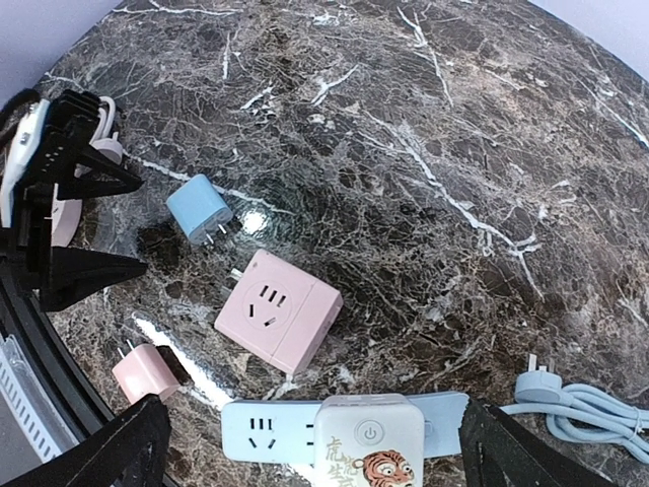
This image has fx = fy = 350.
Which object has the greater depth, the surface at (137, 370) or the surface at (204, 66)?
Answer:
The surface at (204, 66) is more distant.
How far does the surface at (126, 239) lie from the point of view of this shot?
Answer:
Looks like 0.30 meters.
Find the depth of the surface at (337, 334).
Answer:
Close to 0.25 meters.
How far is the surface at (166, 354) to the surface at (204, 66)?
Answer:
Approximately 0.31 meters.
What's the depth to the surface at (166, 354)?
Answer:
Around 0.26 meters.
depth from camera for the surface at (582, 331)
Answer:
Looks like 0.23 meters.
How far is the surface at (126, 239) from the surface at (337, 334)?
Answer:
Somewhere around 0.21 meters.
